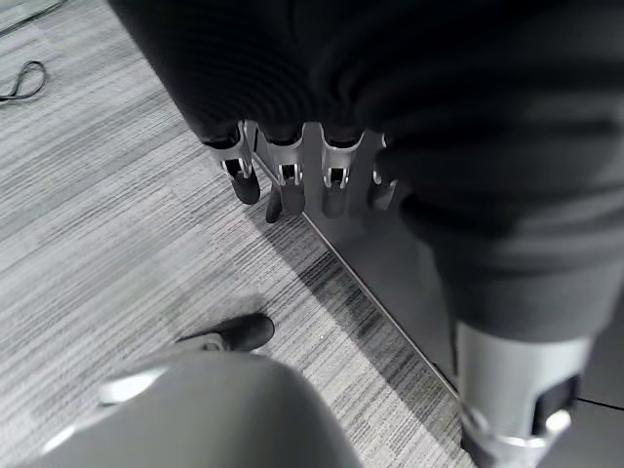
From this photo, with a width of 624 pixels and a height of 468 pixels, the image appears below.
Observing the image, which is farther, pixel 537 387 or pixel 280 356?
pixel 280 356

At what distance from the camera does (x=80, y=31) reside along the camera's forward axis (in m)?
0.642

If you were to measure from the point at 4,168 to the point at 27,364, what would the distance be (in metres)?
0.357

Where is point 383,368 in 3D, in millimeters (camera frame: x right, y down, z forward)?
(140, 248, 654)

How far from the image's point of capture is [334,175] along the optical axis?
6.50 inches

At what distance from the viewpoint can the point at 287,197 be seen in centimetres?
19.2

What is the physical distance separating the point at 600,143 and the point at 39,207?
749mm

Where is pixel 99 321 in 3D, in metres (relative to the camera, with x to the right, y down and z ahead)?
(-0.383, 0.120, 0.535)

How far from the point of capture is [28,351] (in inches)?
19.76

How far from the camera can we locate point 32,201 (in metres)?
0.551

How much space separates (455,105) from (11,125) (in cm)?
82.8

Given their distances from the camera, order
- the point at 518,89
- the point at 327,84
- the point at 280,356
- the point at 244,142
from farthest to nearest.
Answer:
the point at 280,356, the point at 244,142, the point at 327,84, the point at 518,89

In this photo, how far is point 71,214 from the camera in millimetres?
559

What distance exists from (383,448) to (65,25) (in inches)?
43.72

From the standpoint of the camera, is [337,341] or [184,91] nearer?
[184,91]

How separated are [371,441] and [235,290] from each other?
0.411 metres

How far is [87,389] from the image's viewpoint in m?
0.513

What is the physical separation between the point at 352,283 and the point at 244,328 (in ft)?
0.815

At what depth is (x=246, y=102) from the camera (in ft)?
0.274

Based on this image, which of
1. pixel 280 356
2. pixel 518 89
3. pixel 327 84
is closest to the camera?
pixel 518 89

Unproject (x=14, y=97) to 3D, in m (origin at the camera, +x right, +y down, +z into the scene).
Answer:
(-0.593, -0.304, 0.582)

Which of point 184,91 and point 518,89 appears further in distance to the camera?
point 184,91

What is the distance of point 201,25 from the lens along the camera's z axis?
6.3 cm
